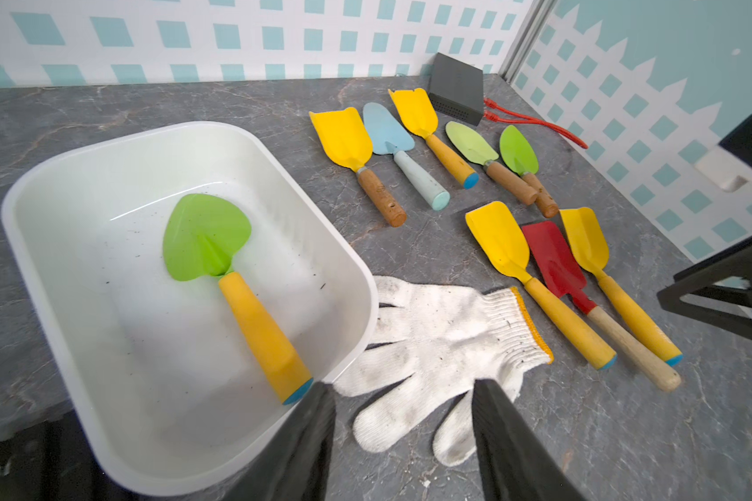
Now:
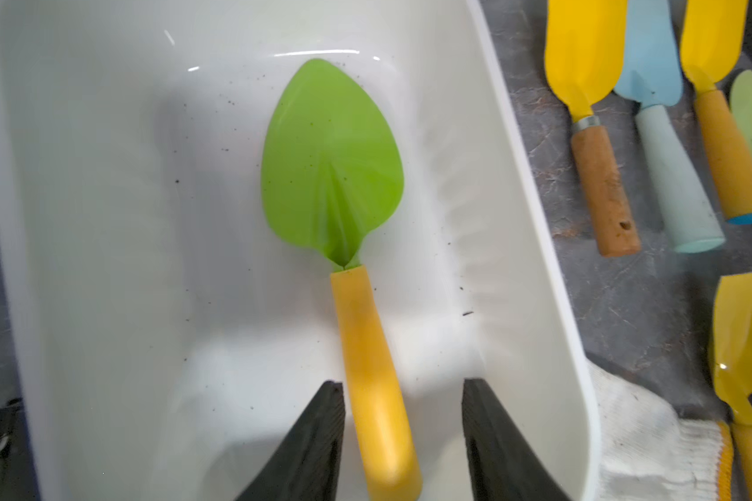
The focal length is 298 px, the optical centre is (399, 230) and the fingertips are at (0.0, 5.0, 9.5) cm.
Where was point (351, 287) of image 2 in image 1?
[231, 281]
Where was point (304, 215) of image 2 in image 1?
[195, 263]
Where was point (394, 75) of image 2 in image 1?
[238, 186]
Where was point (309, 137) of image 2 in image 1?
[189, 226]
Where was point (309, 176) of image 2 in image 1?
[193, 243]
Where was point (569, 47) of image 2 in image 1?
[341, 143]
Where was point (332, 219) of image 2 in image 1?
[211, 257]
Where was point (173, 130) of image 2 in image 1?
[100, 257]
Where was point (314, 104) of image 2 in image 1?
[188, 210]
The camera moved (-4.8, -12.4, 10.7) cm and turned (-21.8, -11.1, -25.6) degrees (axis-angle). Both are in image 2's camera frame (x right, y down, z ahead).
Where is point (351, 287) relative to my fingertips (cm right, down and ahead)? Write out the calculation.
Match in image 1: (231, 281)
Lens distortion: small
With the camera's turn undone = (231, 281) rotated by (21.8, 11.1, 25.6) degrees = (313, 107)
Parallax in y = 107 - 287 = -180 px
Pixels from centre = 107 - 230 = -123 px
Depth = (focal length * move down - pixels from centre * move ahead) / parallax = (298 * (-12.4) - (-123) * 10.7) / (-180) = (-3695.2 - (-1316.1)) / (-180) = -2379.1 / (-180) = 13.2 cm
Right of the camera ≈ -2.1 cm
Down from the camera ≈ 2.3 cm
Offset = (right, down, depth) - fingertips = (-2.1, 2.3, 13.2) - (0.0, 5.0, 9.5) = (-2.1, -2.7, 3.7) cm
Between the fingers? no
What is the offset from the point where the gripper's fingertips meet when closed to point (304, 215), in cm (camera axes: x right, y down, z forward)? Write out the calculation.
Match in image 1: (195, 263)
Lens distortion: small
With the camera's turn undone = (195, 263) rotated by (21.8, 11.1, 25.6) degrees = (287, 75)
Parallax in y = 75 - 215 = -140 px
Pixels from centre = 75 - 230 = -155 px
Depth = (focal length * move down - pixels from centre * move ahead) / parallax = (298 * (-12.4) - (-155) * 10.7) / (-140) = (-3695.2 - (-1658.5)) / (-140) = -2036.7 / (-140) = 14.5 cm
Right of the camera = (x - centre x) * depth / focal length = (304 - 399) * 14.5 / 298 = -4.6 cm
Down from the camera = (y - centre y) * depth / focal length = (215 - 230) * 14.5 / 298 = -0.7 cm
Offset = (right, down, depth) - fingertips = (-4.6, -0.7, 14.5) - (0.0, 5.0, 9.5) = (-4.6, -5.7, 5.0) cm
Between the fingers? no
